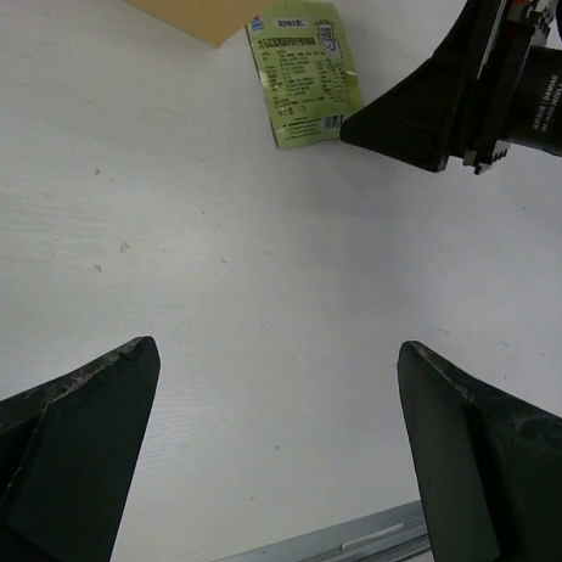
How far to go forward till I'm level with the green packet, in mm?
282 millimetres or so.

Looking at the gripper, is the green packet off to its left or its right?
Hmm, right.

